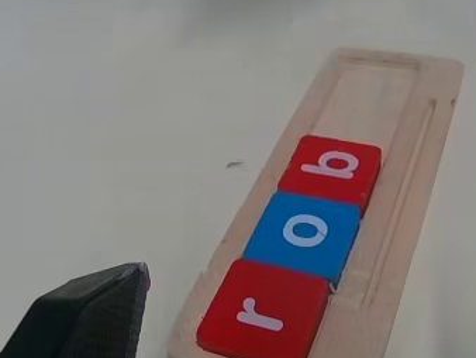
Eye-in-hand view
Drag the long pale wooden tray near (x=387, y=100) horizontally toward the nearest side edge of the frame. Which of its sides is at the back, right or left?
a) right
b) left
b) left

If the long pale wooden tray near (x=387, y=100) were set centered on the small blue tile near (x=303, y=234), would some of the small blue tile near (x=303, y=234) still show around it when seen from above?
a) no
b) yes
a) no

